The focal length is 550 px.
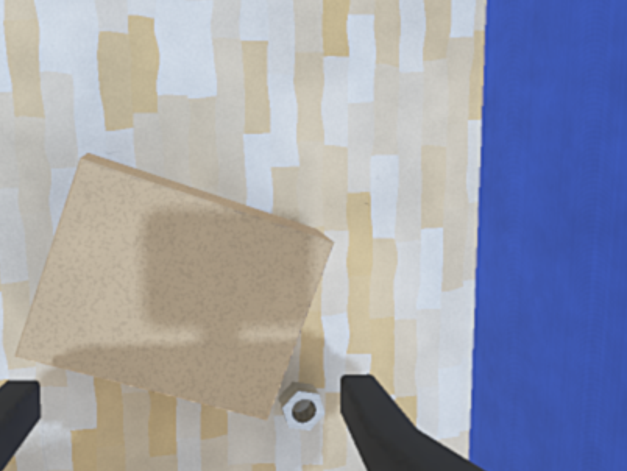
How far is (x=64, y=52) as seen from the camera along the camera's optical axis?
0.183 meters

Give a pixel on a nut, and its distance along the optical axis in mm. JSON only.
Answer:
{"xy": [308, 414], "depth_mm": 240}

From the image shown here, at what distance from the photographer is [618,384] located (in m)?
0.564

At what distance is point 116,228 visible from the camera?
0.179m

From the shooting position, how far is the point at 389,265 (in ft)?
0.784

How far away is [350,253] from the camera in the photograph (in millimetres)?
233

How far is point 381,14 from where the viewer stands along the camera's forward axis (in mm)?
213

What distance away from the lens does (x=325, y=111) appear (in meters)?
0.215

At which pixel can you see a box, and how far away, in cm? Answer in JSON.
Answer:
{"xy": [173, 289], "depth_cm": 19.0}

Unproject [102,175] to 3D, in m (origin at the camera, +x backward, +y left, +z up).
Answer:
(-0.174, 0.070, 0.020)

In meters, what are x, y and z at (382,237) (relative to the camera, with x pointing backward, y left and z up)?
(-0.235, -0.028, 0.000)

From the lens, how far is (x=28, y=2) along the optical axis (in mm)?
175
